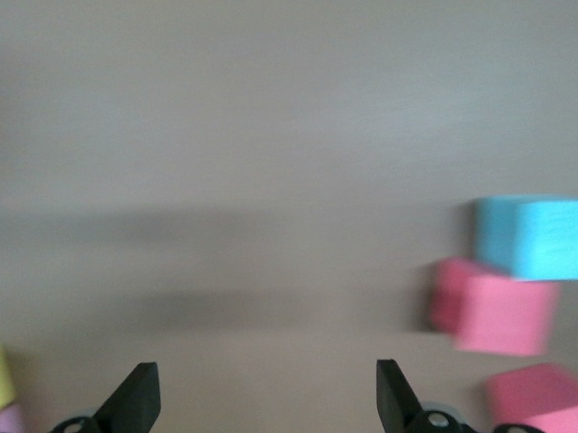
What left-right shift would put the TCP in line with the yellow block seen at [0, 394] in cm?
26.2 to the left
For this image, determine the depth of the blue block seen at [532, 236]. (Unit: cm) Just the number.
26.7
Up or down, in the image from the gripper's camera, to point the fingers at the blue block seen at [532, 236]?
up
